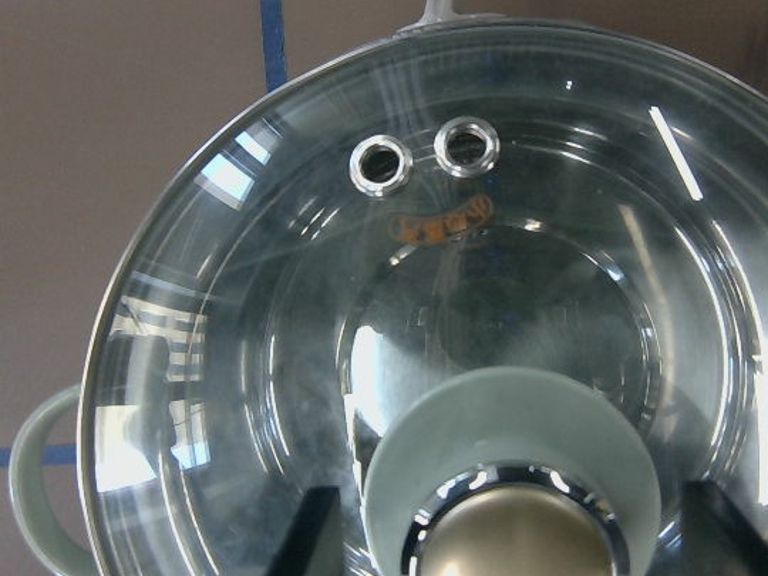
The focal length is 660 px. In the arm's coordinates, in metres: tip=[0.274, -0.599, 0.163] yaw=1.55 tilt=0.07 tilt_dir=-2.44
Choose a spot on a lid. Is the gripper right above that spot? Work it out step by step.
Lid: at (656, 283)
Spot straight below the gripper: (508, 505)
Error right in the picture ≈ 0.061 m
Error up in the picture ≈ 0.045 m
Picture right, in the arm's axes = (cos(yaw), sin(yaw)) = (cos(1.55), sin(1.55)) = (0.021, 1.000)
Picture up, in the arm's axes = (-sin(yaw), cos(yaw)) = (-1.000, 0.021)
Move = error right · picture right + error up · picture up = 0.061 · (0.021, 1.000) + 0.045 · (-1.000, 0.021) = (-0.044, 0.062) m
Goal = tip + move = (0.274, -0.599) + (-0.044, 0.062) = (0.230, -0.537) m
Distance to move = √((-0.044)² + 0.062²) = 0.076 m
Lined up (within 0.02 m)? 0.076 ≥ 0.02, so no
